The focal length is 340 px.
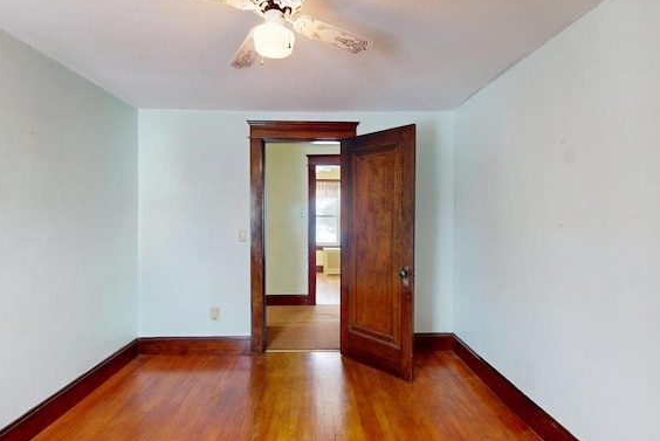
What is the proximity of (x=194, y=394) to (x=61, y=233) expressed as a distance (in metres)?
1.46

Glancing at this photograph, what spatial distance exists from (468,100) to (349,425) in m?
2.68

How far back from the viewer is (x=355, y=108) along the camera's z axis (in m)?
3.12

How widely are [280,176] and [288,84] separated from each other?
7.92 feet

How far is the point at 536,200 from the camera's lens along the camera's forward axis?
6.82ft

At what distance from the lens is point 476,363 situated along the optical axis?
2815 mm

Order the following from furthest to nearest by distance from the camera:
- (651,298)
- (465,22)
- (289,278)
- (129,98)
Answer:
(289,278) → (129,98) → (465,22) → (651,298)

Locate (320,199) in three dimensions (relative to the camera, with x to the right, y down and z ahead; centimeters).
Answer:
(-25, -52, 829)

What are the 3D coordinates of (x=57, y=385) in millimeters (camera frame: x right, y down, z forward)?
(-1775, 1074, 2168)

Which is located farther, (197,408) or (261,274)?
(261,274)

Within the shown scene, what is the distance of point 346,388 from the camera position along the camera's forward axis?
2580mm

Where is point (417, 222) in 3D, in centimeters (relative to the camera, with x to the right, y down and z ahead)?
(84, 2, 331)

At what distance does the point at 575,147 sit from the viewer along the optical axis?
1.77m

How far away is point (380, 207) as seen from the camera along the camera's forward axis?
291 cm

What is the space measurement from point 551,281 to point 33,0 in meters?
2.97

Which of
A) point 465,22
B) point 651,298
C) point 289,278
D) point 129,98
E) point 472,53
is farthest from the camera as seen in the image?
point 289,278

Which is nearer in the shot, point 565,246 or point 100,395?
point 565,246

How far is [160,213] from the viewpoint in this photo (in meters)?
3.14

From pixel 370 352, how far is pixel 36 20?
10.3 ft

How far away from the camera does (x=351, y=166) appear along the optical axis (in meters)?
3.15

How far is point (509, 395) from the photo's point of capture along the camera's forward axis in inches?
92.1

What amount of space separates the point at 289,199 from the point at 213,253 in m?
1.87

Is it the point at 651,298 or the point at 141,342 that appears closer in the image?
the point at 651,298
